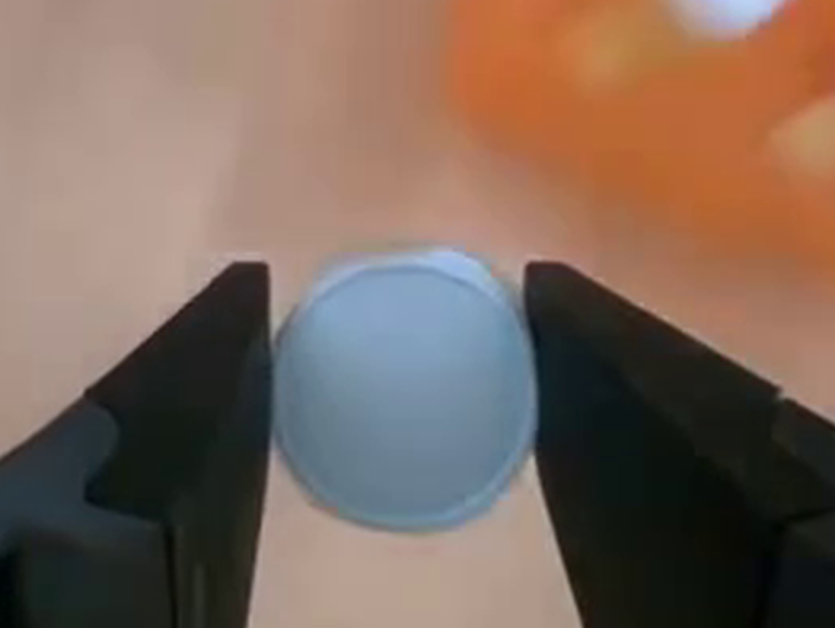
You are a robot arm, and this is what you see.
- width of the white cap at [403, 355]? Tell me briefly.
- About 24 millimeters, judging by the image.
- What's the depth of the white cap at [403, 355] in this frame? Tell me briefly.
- It's roughly 95 millimeters from the lens.
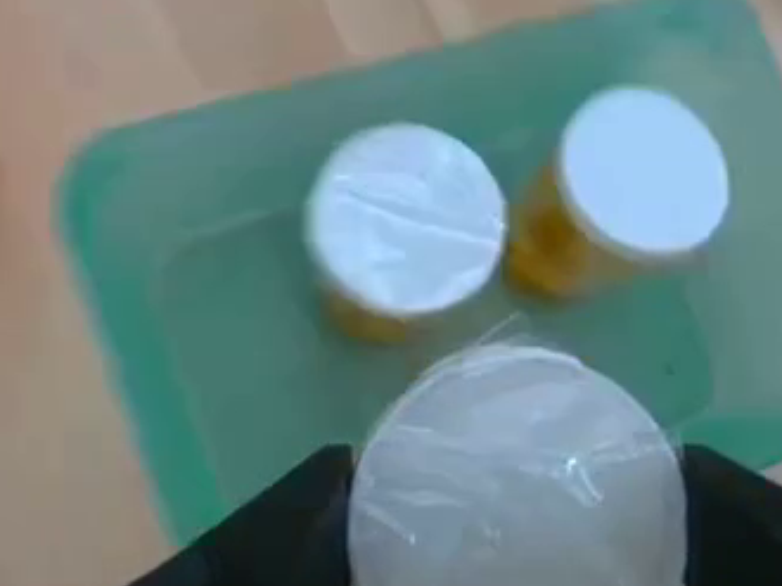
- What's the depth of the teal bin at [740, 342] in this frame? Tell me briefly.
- It's roughly 265 millimeters from the lens.
